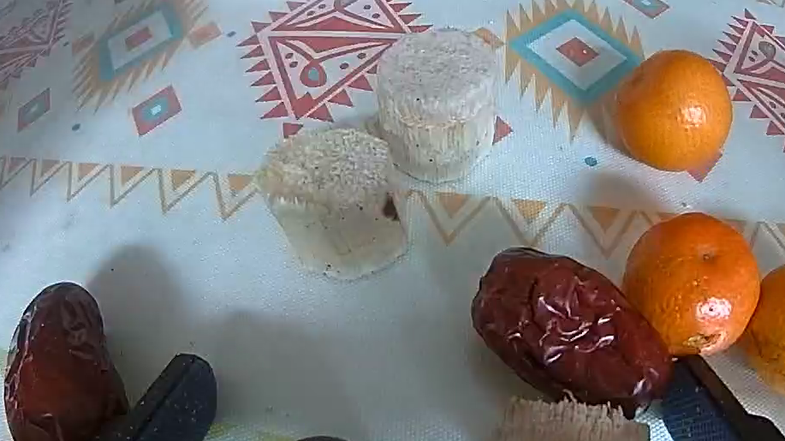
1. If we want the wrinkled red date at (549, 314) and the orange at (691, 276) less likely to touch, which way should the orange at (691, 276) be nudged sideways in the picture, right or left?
right
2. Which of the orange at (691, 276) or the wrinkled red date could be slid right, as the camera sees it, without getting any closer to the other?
the orange
